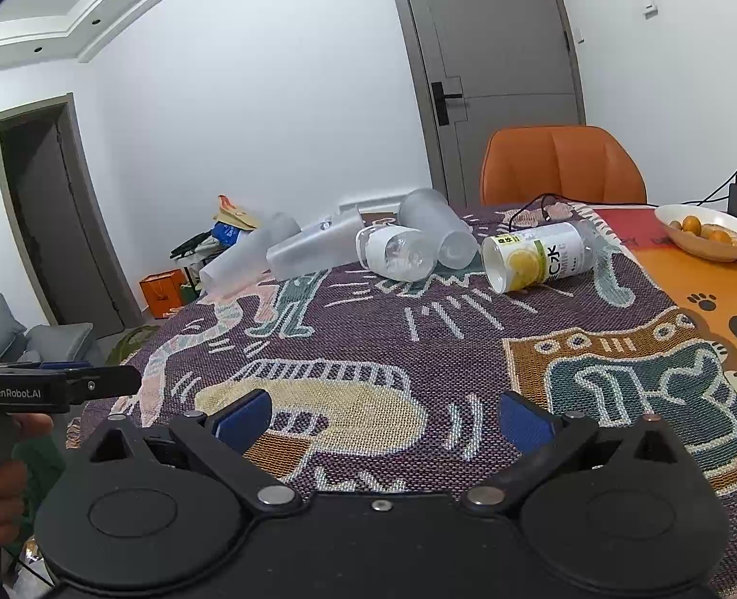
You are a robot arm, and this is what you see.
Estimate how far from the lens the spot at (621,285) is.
The z-distance from the camera to the spot at (621,285) is 318 mm.
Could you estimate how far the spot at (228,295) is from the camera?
Relative to the camera, the spot at (228,295) sits at a depth of 539 mm.
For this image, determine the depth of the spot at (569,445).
The camera's distance to the spot at (569,445) comes out to 69 mm.
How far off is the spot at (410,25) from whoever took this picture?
The depth at the spot at (410,25) is 1429 mm.
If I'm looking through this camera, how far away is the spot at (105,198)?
The camera is separated from the spot at (105,198) by 2204 mm.
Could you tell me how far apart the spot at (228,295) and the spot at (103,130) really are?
From the spot at (228,295) to the spot at (103,130) it is 2633 mm.
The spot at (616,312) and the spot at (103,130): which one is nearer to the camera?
Comparing the spot at (616,312) with the spot at (103,130), the nearer to the camera is the spot at (616,312).
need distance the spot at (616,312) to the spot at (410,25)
Taking depth into account, the spot at (616,312) and the spot at (410,25) are 1822 mm apart.
